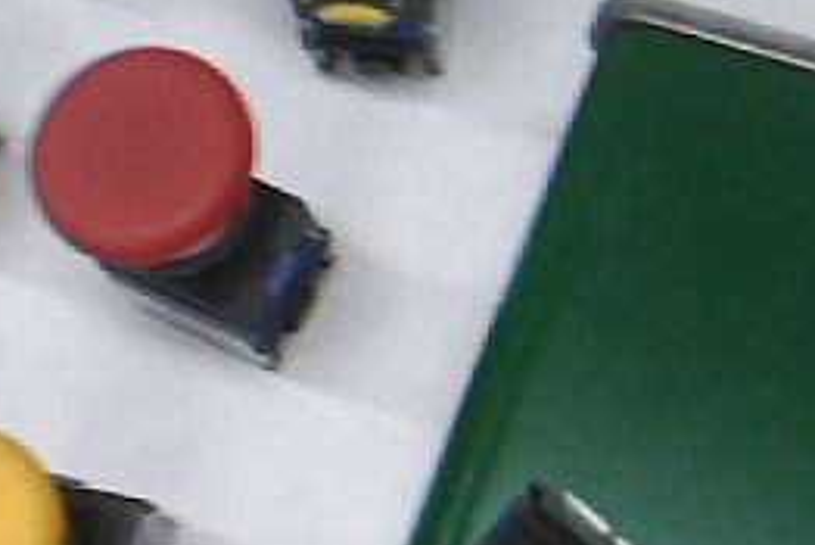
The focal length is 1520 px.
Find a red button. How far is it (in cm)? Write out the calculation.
Pixel: (141, 144)
Opposite edges: (32, 157), (250, 157)
Size in the image = 250 − 32 = 218 px
Actual size ≈ 3.6 cm
Distance from the camera = focal length × actual size / size in the image = 1520 × 3.6 / 218 = 25.1 cm
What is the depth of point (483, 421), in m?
0.247
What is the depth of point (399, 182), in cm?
32.9
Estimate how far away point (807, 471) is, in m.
0.240
